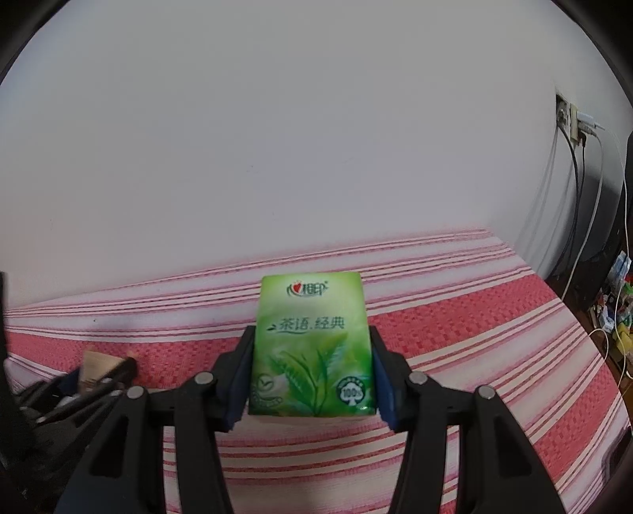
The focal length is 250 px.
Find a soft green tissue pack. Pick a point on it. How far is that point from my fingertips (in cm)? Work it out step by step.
Where the fingertips would meet: pixel (311, 335), depth ≈ 12.9 cm
Soft green tissue pack: pixel (312, 348), depth ≈ 9.5 cm
Ahead = object depth - fingertip depth = 9.5 - 12.9 = -3.4 cm
Right of the fingertips ≈ 0.0 cm
Down from the fingertips ≈ -0.4 cm
Distance = sqrt(ahead^2 + right^2 + down^2) = sqrt((-3.4)^2 + 0.0^2 + (-0.4)^2) = 3.4 cm
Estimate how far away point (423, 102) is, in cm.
21.3
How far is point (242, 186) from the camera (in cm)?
25.2
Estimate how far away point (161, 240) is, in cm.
27.3
